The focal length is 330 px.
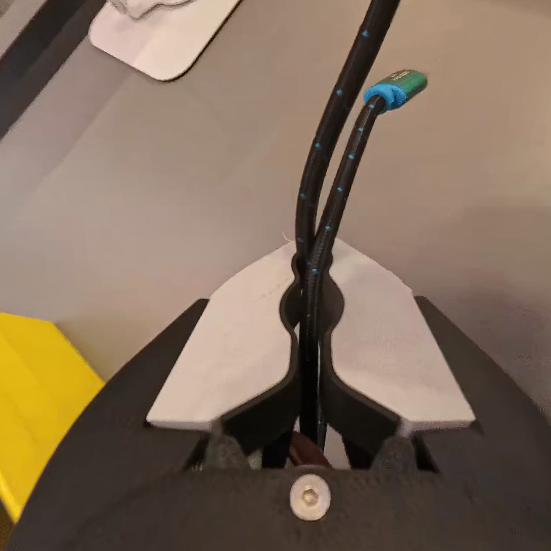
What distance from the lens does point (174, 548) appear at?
4.7 centimetres

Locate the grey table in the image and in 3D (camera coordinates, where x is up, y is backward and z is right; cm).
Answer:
(515, 172), at (6.5, -18.8, 15.1)

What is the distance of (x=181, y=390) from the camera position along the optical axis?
0.07 meters

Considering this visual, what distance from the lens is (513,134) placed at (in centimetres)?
19.3

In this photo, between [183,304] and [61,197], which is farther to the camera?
[61,197]

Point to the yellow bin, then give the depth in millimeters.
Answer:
(4, 364), 223 millimeters

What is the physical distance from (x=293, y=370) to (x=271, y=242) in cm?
17.9

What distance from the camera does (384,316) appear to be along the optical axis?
0.278 feet

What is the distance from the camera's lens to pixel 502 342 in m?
0.17

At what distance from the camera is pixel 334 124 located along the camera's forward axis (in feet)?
0.28

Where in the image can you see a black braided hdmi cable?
(349,95)

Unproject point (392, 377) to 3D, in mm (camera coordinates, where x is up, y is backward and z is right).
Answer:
(-22, -69, 26)

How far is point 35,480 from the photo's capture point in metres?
0.16

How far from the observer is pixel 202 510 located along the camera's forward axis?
50 millimetres

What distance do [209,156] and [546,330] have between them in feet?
0.89

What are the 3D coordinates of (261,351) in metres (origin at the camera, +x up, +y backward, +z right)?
(-0.018, -0.079, -0.002)

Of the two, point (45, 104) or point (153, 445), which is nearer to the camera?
point (153, 445)

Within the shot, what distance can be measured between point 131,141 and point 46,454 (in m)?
0.26

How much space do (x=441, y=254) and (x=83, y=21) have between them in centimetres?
47.8

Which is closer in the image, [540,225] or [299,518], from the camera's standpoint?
[299,518]
